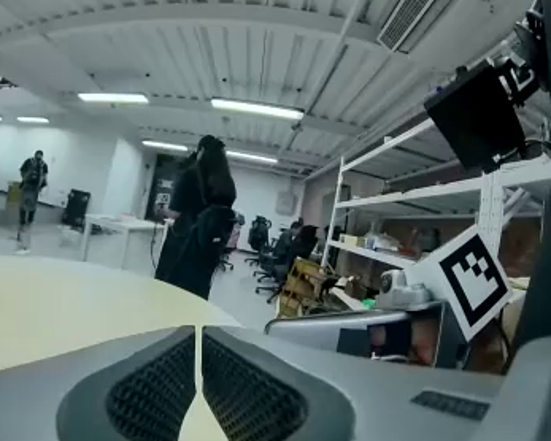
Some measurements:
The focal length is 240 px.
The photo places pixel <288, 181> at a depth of 17.0 feet.
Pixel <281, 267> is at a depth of 11.4 feet.
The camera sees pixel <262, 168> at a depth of 16.7 feet.
